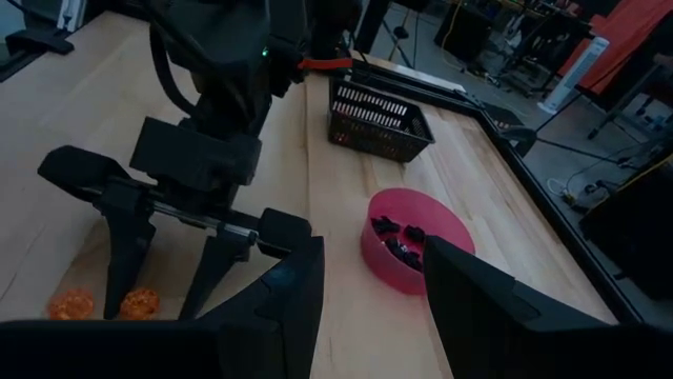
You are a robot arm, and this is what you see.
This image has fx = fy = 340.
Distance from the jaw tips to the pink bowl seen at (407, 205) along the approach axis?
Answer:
0.268 m.
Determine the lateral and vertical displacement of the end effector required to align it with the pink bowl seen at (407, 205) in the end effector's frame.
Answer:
0.066 m to the right / 0.100 m down.
